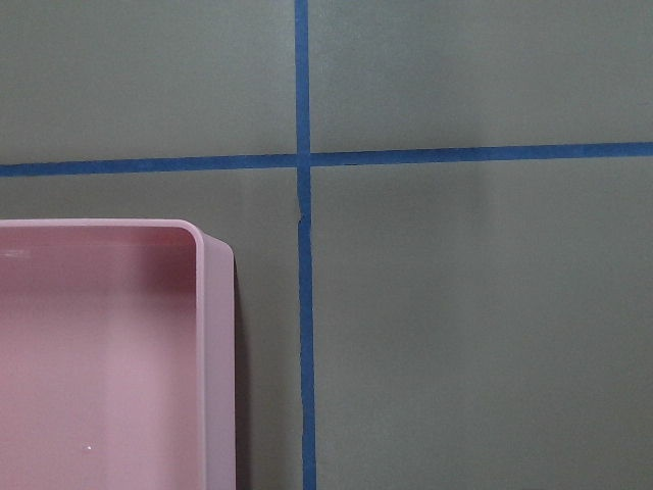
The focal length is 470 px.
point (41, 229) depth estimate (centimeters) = 27.4
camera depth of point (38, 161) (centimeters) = 36.9
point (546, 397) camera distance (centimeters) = 34.8
